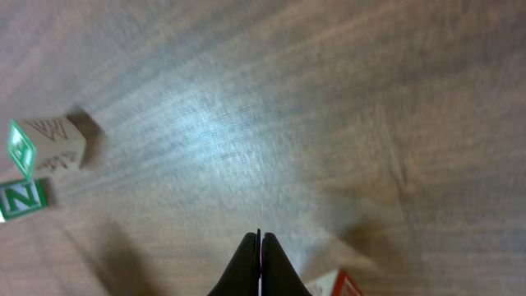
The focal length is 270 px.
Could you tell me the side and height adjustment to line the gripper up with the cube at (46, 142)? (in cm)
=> left 13.2 cm, up 0.7 cm
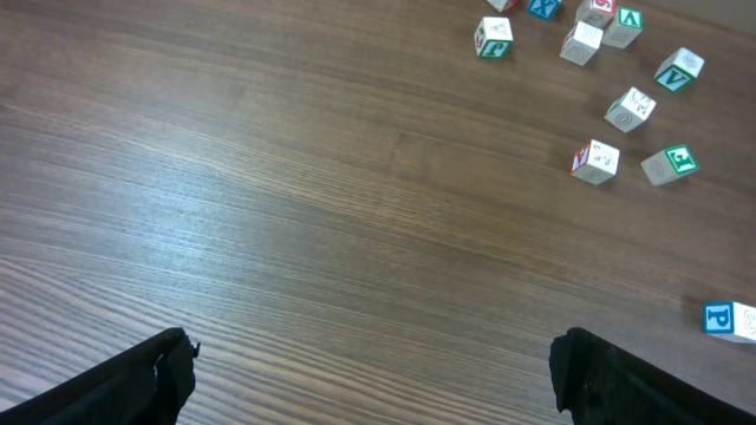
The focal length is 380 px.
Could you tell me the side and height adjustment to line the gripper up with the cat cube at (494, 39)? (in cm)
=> right 12.4 cm, up 6.0 cm
